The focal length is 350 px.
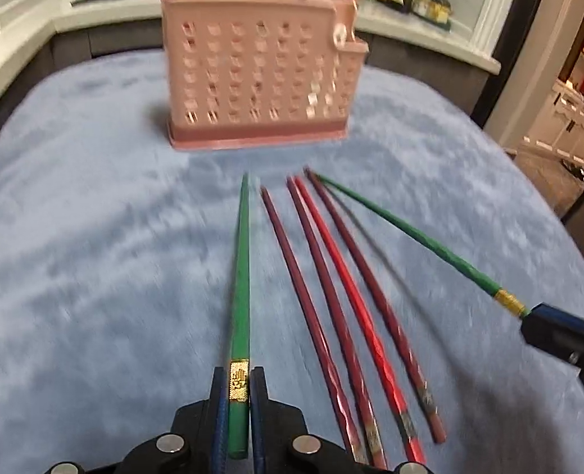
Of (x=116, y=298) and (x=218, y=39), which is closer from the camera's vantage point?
(x=116, y=298)

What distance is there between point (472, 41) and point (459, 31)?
86 millimetres

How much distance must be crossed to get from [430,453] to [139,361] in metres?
0.18

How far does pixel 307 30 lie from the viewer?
257 millimetres

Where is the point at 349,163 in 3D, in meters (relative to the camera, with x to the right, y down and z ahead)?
(0.056, -0.072, 0.327)

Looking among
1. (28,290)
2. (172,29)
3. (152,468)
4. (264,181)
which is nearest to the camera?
(152,468)

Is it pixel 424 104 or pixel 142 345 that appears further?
pixel 424 104

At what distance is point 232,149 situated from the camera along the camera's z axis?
0.31 metres

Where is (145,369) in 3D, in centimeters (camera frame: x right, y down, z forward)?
(-7.9, 7.1, 16.5)

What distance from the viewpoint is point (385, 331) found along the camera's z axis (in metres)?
0.22

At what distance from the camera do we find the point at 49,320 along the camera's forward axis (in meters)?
0.17

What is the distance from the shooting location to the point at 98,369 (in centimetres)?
15.7

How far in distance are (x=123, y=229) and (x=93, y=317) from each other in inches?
2.88

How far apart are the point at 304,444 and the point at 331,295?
155 millimetres

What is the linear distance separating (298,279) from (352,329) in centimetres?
4.8

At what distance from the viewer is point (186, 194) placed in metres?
0.26

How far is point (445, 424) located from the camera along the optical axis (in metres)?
0.18

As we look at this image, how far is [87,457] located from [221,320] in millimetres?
111

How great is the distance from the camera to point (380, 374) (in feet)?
0.64

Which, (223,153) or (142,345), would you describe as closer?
(142,345)

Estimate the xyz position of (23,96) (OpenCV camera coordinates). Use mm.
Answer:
(-438, -266, 425)

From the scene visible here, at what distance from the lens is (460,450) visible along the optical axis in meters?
0.17

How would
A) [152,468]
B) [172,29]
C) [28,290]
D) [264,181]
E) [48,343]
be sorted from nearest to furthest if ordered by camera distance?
1. [152,468]
2. [48,343]
3. [28,290]
4. [172,29]
5. [264,181]
